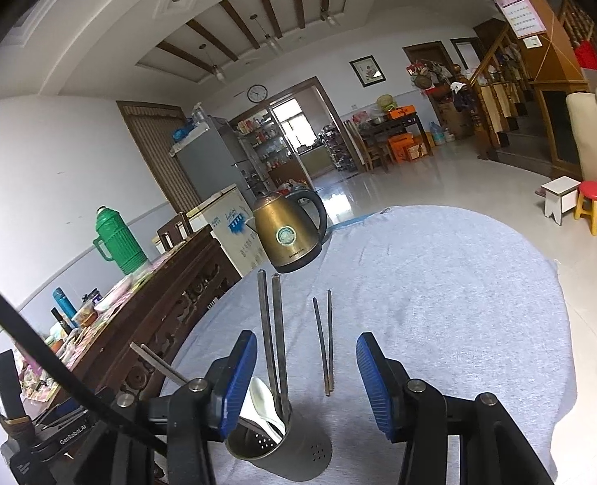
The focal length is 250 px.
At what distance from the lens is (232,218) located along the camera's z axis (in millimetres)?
2292

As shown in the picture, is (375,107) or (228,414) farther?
(375,107)

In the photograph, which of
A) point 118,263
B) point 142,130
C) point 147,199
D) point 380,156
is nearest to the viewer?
point 118,263

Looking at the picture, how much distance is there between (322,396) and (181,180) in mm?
3093

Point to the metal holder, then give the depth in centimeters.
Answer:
(288, 450), 16.9 centimeters

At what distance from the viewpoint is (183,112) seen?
3.66 meters

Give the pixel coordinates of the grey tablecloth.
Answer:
[444, 292]

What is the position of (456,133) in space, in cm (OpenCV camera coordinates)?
(287.7, -212.8, 373.7)

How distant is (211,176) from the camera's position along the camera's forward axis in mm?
2963

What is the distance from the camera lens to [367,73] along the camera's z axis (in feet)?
12.58

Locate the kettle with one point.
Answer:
[290,236]

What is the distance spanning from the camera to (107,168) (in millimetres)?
1748

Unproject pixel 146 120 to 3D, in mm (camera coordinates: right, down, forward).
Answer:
(-1927, -1617, 2541)

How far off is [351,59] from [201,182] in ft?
11.54

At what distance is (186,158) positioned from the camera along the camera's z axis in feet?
9.45

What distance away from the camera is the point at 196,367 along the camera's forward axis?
50.6 cm

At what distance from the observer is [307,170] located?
495.8 centimetres

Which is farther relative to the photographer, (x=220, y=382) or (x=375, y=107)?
(x=375, y=107)

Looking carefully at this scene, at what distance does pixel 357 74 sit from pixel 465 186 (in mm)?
3187

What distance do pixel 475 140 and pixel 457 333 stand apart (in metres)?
4.52
